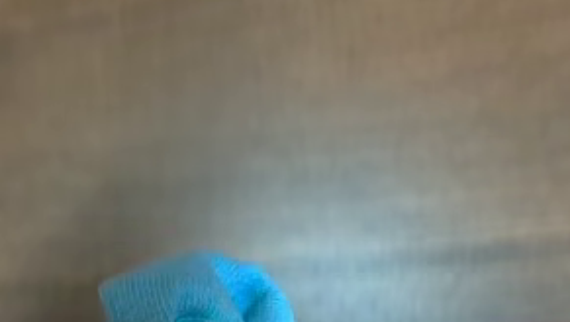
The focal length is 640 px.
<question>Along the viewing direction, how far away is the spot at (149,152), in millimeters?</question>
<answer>288 mm.</answer>
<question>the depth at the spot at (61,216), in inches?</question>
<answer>10.8 in.</answer>
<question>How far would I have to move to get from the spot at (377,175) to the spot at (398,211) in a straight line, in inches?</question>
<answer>0.7 in.</answer>
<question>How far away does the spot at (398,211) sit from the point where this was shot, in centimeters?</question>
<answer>29.5 cm.</answer>
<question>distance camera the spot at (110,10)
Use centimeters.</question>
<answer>30.5 cm.</answer>
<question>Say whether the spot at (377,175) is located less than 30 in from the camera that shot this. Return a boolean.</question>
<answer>True</answer>
